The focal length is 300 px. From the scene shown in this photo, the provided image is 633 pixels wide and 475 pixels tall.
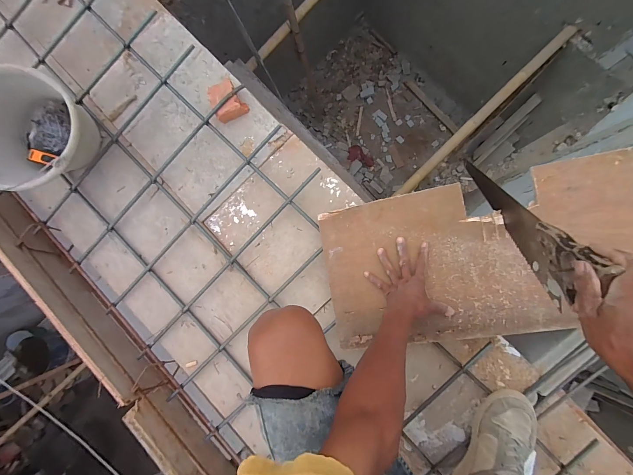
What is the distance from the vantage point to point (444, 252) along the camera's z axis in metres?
0.608

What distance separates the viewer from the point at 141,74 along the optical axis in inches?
31.66

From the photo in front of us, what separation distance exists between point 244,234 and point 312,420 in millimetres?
472

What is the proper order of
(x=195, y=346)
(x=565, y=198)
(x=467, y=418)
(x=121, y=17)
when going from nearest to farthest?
1. (x=565, y=198)
2. (x=467, y=418)
3. (x=195, y=346)
4. (x=121, y=17)

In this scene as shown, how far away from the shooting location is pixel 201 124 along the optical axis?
73.5 cm

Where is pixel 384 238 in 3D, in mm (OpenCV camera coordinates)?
(149, 2, 639)

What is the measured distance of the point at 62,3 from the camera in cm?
84.4

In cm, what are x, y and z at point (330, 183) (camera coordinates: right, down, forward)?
(3.6, -13.4, 72.4)

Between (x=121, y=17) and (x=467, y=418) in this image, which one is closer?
(x=467, y=418)

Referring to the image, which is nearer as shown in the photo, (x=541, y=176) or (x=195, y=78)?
(x=541, y=176)

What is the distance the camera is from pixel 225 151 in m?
0.755

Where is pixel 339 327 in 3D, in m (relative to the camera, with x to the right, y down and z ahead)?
(0.052, 0.199, 0.658)

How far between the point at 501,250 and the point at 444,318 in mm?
178

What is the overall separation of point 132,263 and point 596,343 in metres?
0.887

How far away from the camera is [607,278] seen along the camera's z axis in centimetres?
33.2

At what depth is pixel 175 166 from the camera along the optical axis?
778 millimetres

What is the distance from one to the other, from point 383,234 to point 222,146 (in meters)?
0.466

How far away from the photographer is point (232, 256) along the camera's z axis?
0.727m

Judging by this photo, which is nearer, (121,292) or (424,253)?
(424,253)

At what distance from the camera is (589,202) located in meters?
0.543

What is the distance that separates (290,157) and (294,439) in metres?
0.588

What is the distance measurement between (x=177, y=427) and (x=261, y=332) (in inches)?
20.68

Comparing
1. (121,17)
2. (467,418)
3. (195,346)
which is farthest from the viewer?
(121,17)
